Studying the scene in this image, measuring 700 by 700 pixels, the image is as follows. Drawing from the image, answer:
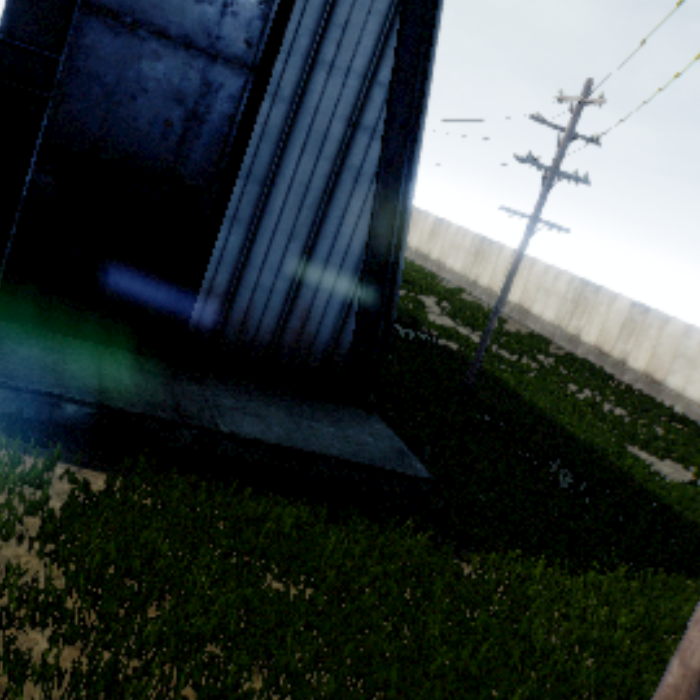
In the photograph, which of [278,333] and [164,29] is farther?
[278,333]

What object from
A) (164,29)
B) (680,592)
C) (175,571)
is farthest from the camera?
(680,592)

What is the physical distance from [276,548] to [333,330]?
22.3ft

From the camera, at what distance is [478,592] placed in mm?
13065

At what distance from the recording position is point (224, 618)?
10.3m

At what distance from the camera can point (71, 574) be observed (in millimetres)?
9706

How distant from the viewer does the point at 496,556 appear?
1476 centimetres

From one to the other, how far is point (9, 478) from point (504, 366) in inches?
998

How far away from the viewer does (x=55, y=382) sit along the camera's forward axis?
44.4 ft

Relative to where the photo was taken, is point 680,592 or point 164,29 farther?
point 680,592

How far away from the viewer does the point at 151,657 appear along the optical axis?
29.2ft

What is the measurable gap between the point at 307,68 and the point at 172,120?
2878 millimetres

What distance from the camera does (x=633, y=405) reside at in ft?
114

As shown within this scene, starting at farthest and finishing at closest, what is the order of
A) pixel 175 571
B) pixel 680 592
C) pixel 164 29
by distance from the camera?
pixel 680 592, pixel 164 29, pixel 175 571

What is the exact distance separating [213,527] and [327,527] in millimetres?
1955

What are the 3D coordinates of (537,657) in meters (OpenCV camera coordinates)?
(2.49, 4.17, 12.15)

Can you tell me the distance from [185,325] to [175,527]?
230 inches

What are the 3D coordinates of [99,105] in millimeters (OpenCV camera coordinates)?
(-4785, -4669, 14977)

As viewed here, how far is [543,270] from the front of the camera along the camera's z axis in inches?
1877

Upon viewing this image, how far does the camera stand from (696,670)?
4.84 m

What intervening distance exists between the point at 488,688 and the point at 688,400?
28.9 metres

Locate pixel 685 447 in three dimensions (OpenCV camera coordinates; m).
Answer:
(11.54, 3.25, 31.02)
